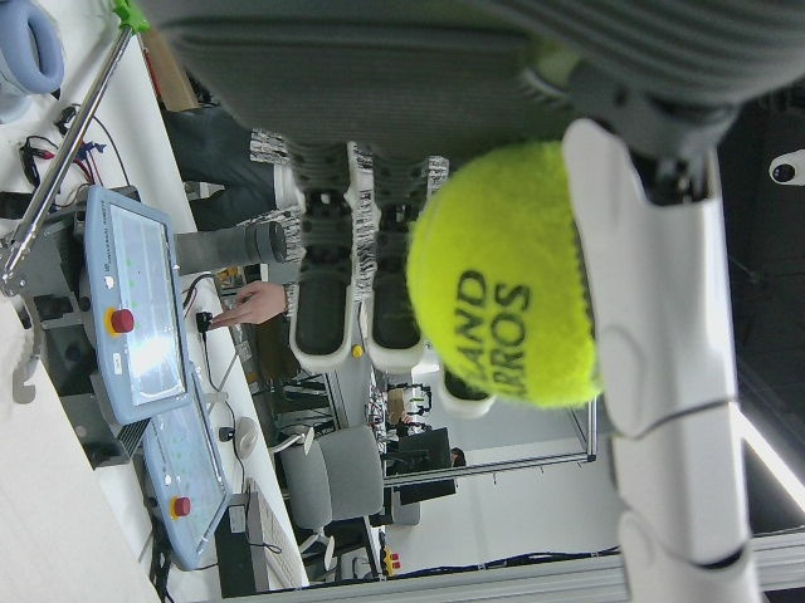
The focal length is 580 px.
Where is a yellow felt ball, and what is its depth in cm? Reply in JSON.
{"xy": [503, 278], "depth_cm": 10.4}
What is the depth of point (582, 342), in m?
0.106
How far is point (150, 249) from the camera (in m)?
0.839
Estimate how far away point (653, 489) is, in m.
0.079
